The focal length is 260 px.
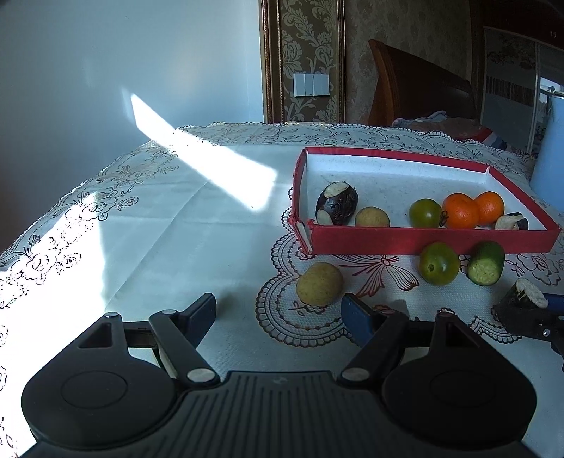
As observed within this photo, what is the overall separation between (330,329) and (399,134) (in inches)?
22.24

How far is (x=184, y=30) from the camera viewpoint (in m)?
0.597

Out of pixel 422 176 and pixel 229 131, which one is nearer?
pixel 422 176

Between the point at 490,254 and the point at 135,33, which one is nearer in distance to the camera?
the point at 490,254

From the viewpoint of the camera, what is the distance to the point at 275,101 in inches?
32.61

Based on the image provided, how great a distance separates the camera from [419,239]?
18.9 centimetres

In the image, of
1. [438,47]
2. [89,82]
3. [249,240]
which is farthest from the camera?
[438,47]

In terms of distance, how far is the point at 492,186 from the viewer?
0.312 meters

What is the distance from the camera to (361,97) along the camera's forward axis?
3.662 ft

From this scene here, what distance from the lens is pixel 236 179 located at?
34.5cm

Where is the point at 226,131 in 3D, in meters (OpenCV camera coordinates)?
(-0.127, -0.250, 0.597)

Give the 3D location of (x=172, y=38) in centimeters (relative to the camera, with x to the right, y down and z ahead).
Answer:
(-32.5, -60.1, 59.3)

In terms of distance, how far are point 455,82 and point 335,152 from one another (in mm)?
2175

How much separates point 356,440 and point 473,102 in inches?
117.62

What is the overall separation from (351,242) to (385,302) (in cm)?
5.3

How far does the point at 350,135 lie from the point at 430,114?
1205 mm

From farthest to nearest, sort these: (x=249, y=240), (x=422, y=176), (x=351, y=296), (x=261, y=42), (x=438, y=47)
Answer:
(x=438, y=47) > (x=261, y=42) > (x=422, y=176) > (x=249, y=240) > (x=351, y=296)

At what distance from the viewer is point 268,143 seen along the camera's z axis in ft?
1.560

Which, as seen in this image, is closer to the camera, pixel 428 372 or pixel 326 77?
pixel 428 372

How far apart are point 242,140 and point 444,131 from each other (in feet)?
3.644

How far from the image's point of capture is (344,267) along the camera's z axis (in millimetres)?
200

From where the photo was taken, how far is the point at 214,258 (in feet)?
0.696

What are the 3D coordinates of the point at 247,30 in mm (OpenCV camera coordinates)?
(-100, -671, 675)
